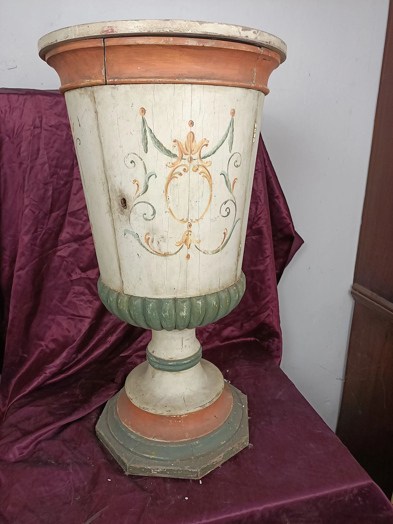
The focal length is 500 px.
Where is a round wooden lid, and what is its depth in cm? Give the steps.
Location: (162, 30)
Edge pixels: (42, 36), (285, 45)
Apparent size = sqrt((285 - 42)^2 + (45 - 36)^2) = 243 px
Physical size: about 48.4 cm
Depth = focal length * physical size / apparent size = 500 * 48.4 / 243 = 99.6 cm
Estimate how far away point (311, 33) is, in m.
1.691
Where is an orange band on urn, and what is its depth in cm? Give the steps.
Location: (162, 62)
Edge pixels: (45, 59), (278, 63)
Apparent size = sqrt((278 - 45)^2 + (63 - 59)^2) = 233 px
Physical size: about 48.1 cm
Depth = focal length * physical size / apparent size = 500 * 48.1 / 233 = 103.2 cm
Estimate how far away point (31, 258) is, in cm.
156.8
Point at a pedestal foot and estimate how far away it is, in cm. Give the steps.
Location: (174, 451)
Edge pixels: (106, 447), (248, 440)
Apparent size = sqrt((248 - 106)^2 + (447 - 440)^2) = 142 px
Physical size: about 36.0 cm
Depth = focal length * physical size / apparent size = 500 * 36.0 / 142 = 126.8 cm
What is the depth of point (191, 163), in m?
1.093
